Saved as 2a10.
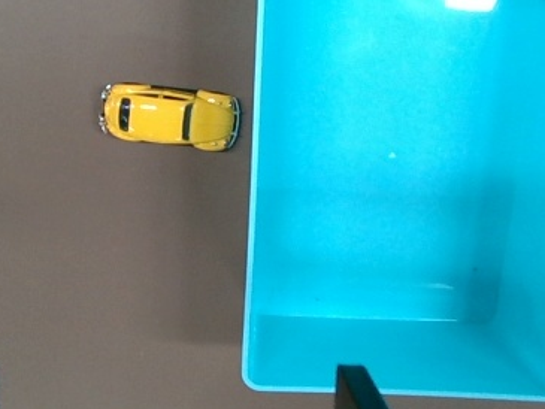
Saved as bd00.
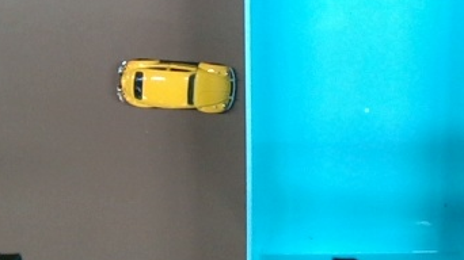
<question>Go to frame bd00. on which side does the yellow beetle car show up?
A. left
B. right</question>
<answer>A. left</answer>
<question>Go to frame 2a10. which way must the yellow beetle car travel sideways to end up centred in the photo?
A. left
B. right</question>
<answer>B. right</answer>
